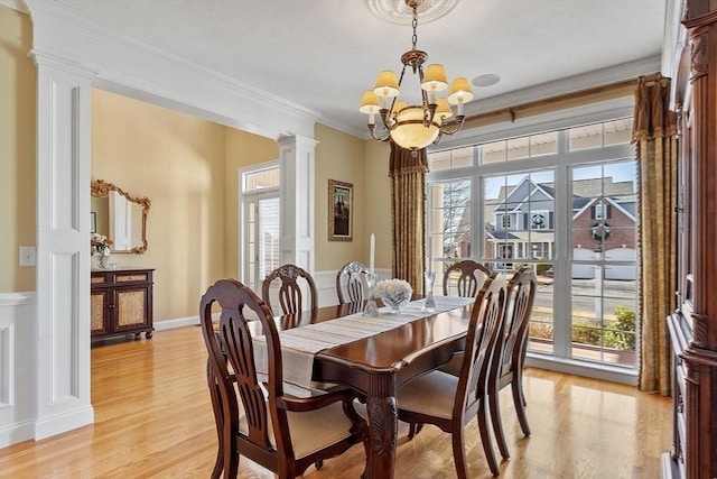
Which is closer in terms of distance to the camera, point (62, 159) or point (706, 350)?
point (706, 350)

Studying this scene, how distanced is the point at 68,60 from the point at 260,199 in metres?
3.54

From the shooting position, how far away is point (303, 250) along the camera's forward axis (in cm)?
438

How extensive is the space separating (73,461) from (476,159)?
4.16 meters

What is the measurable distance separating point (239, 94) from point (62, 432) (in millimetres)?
2936

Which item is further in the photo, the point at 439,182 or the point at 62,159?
the point at 439,182

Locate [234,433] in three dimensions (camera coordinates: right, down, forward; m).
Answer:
(-0.51, 0.80, 1.62)

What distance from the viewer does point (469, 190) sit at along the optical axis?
4.38 m

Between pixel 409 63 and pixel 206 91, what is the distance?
1954 millimetres

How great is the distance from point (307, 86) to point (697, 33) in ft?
10.2

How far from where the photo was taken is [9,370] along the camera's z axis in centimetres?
238

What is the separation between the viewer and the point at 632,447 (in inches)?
92.4

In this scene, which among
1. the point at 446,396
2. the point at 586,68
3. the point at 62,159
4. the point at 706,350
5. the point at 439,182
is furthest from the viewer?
the point at 439,182

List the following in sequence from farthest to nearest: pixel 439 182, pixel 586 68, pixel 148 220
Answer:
pixel 148 220 > pixel 439 182 > pixel 586 68

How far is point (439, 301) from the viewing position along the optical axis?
304 cm

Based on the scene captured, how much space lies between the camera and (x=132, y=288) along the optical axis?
486 centimetres

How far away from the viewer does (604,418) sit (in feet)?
8.91

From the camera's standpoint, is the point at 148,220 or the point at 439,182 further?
the point at 148,220

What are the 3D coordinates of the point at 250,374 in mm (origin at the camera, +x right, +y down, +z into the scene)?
(-403, 501, 1469)

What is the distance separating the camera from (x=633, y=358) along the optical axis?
135 inches

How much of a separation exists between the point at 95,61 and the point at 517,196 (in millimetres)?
3766

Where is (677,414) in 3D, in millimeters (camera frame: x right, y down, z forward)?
(1411, 774, 1745)

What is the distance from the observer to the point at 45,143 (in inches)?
97.2
